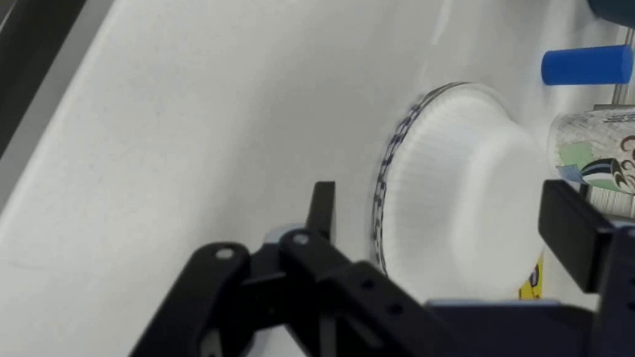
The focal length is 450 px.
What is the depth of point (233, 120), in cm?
18.0
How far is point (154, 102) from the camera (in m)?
0.158
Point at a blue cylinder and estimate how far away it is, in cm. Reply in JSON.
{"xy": [586, 65], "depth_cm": 35.2}
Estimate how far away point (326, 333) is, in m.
0.100
